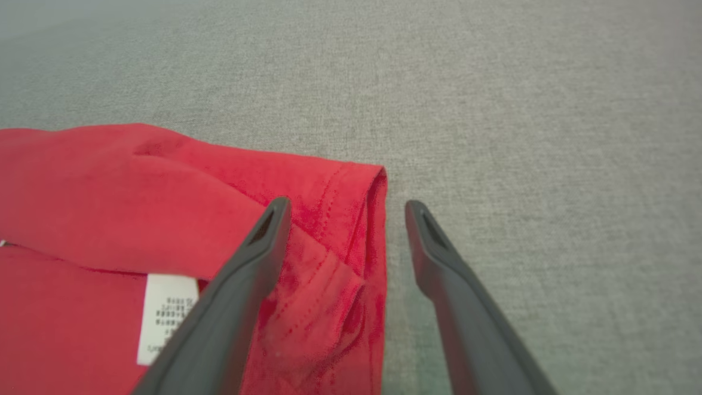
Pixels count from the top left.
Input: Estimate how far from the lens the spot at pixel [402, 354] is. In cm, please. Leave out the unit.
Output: 9.7
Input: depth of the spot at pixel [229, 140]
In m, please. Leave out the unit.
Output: 0.152
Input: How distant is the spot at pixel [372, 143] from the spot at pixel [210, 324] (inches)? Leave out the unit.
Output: 4.1
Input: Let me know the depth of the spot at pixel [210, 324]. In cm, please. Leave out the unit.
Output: 6.2
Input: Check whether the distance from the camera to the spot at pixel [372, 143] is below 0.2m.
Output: Yes.
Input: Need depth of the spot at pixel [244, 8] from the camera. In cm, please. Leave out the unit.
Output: 24.4
